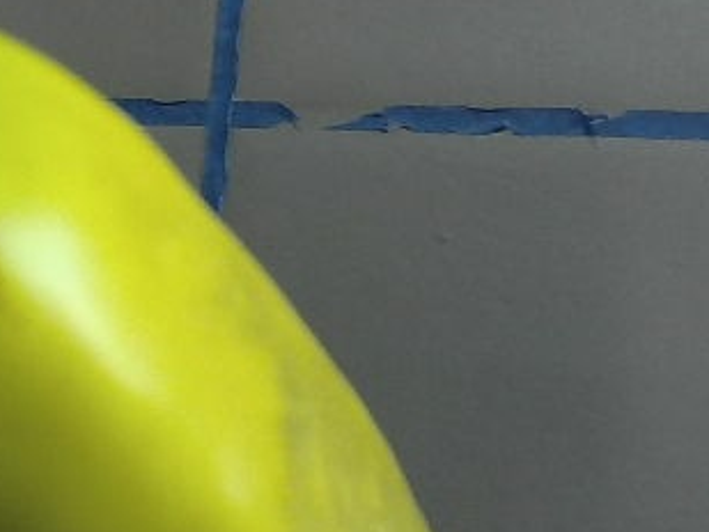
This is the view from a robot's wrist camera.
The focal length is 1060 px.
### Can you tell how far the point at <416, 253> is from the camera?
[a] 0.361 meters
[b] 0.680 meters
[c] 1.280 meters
[a]

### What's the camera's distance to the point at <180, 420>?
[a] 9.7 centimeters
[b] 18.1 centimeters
[a]

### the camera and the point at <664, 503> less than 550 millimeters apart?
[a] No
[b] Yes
[b]

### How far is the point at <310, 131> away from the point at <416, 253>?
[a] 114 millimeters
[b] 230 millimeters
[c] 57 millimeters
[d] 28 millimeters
[c]

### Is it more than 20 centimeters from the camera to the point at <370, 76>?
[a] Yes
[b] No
[a]

